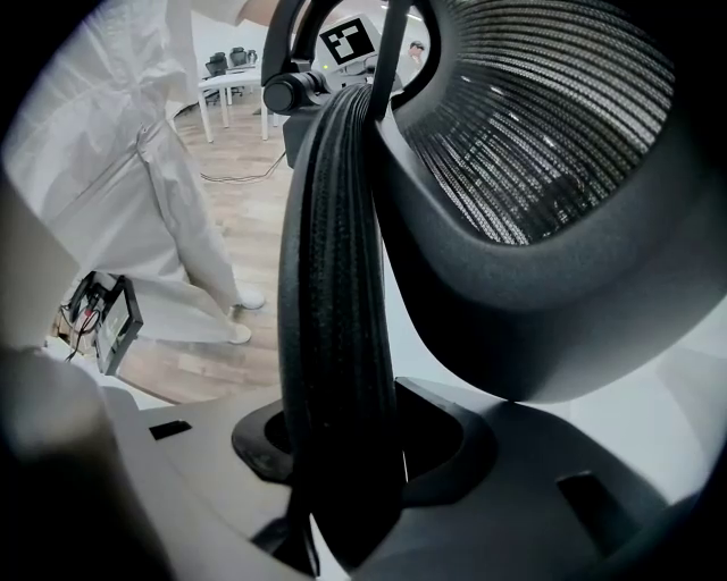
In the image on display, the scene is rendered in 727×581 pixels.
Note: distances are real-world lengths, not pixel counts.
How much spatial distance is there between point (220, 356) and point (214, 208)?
1085 millimetres

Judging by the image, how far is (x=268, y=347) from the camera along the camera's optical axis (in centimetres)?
85.3

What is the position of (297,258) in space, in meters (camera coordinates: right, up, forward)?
(-0.030, 0.014, 0.072)

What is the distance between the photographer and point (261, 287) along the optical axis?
3.122 ft

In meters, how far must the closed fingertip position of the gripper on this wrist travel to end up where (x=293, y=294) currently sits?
0.067

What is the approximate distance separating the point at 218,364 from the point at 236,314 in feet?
0.972

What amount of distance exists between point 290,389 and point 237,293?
101.3 centimetres

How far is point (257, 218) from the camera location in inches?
43.24

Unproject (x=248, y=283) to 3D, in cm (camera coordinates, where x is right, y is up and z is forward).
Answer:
(-70.1, 3.5, 91.5)

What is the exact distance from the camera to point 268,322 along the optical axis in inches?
35.57

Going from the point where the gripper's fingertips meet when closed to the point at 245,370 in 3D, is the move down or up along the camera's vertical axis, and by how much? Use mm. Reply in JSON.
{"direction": "down", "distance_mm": 385}

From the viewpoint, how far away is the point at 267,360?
82.6 cm

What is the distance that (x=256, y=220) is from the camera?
1.088 meters

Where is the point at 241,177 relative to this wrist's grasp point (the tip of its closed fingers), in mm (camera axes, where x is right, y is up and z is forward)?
(-1088, 1042, 1060)

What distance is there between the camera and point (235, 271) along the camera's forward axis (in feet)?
2.976

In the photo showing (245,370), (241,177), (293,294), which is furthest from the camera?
(241,177)

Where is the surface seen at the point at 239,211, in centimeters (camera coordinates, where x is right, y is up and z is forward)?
(-94.7, 58.3, 105.8)

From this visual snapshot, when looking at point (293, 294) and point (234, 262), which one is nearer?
point (293, 294)

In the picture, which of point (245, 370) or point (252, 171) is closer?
point (245, 370)

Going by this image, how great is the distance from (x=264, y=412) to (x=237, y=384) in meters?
0.995

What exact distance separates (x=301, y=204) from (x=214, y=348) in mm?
1089

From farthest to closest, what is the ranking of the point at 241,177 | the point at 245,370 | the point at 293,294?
the point at 241,177 > the point at 245,370 > the point at 293,294

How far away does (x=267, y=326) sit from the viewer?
2.932 ft

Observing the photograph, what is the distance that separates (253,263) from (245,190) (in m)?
0.743

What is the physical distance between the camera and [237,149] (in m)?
1.265

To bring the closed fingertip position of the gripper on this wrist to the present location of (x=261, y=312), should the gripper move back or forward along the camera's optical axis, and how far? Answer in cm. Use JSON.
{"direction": "forward", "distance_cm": 80.4}
